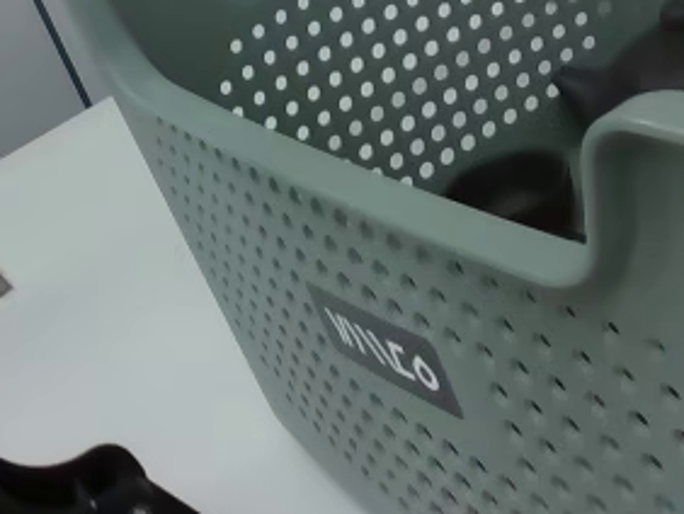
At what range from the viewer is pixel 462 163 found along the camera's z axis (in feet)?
1.797

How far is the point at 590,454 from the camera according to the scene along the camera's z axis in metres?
0.283

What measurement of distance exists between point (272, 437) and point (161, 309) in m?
0.117

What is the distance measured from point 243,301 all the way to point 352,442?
0.173ft

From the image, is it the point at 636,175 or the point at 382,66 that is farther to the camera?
the point at 382,66

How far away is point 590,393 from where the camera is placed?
271mm

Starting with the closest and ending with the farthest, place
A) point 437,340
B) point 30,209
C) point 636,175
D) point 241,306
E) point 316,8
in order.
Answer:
point 636,175 → point 437,340 → point 241,306 → point 316,8 → point 30,209

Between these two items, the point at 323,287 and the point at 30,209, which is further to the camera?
the point at 30,209

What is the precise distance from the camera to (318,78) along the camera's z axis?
0.507 metres

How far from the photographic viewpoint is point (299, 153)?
1.031 ft

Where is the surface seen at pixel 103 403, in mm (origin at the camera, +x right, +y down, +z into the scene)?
(-90, 55, 553)

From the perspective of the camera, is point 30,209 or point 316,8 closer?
point 316,8

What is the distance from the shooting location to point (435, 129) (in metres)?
0.541

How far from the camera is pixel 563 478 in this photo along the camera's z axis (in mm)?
300

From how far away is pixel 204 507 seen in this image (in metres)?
0.480

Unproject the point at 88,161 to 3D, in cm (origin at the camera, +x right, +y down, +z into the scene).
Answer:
(-13.1, -4.9, 74.9)

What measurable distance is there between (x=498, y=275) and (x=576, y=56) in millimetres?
306

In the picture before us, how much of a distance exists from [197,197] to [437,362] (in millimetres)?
112

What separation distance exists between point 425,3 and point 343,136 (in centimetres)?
5.6

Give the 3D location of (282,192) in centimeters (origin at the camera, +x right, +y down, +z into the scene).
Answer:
(-1.3, -1.5, 33.3)

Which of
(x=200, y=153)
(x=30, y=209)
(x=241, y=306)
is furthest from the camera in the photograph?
(x=30, y=209)

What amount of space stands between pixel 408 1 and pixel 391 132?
1.87 inches

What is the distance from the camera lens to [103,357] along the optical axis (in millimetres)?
582
